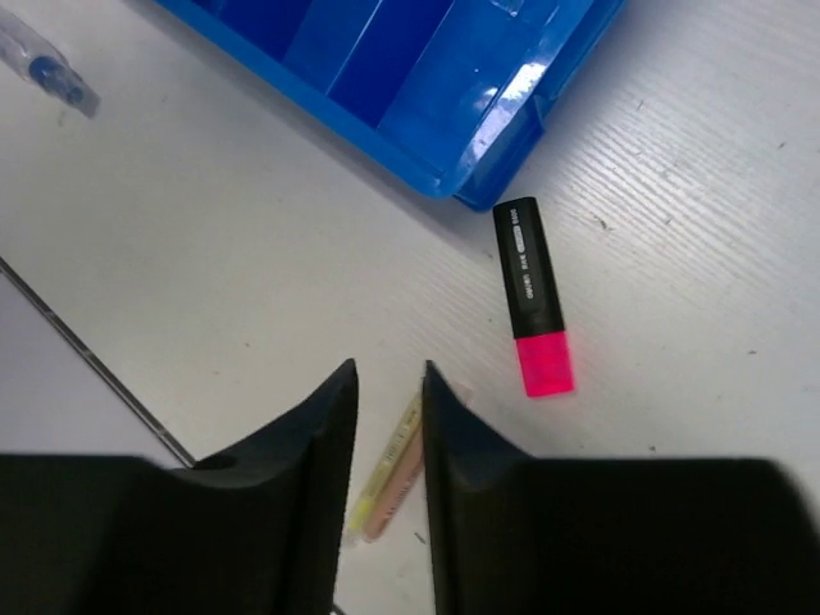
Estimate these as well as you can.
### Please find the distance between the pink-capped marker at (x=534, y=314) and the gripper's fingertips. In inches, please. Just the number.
5.2

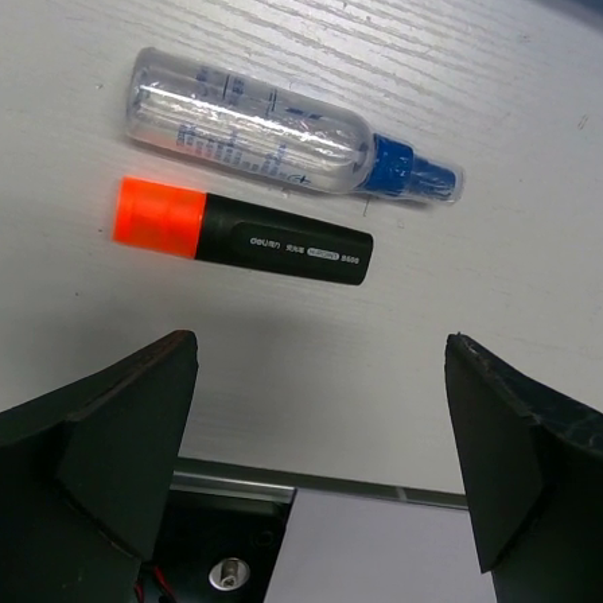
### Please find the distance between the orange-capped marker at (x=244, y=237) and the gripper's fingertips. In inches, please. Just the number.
3.1

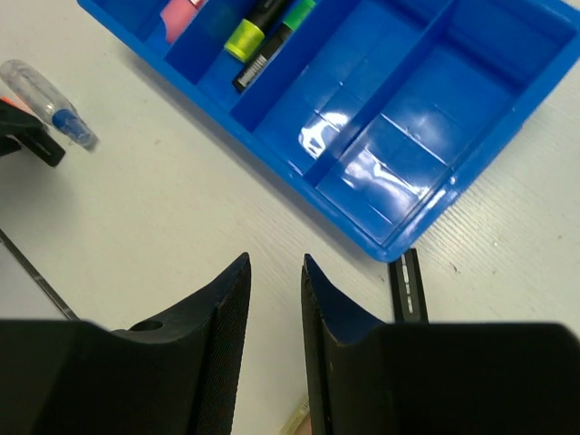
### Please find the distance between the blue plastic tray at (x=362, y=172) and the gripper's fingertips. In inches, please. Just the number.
7.6

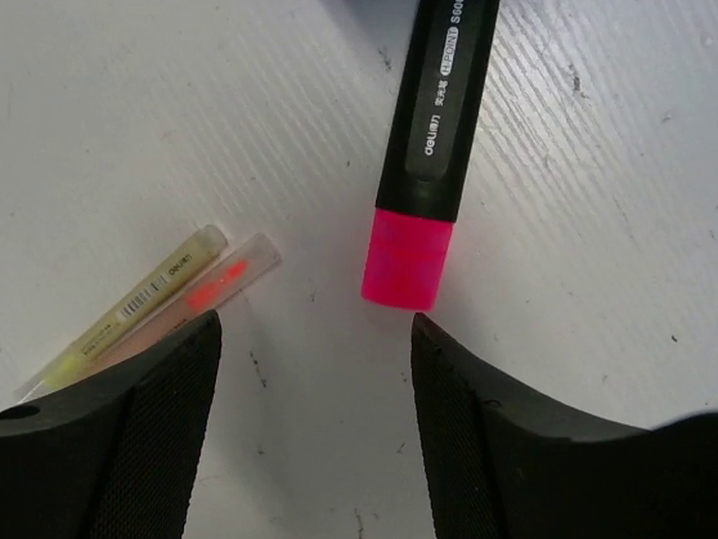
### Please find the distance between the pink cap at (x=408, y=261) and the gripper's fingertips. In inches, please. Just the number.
1.5

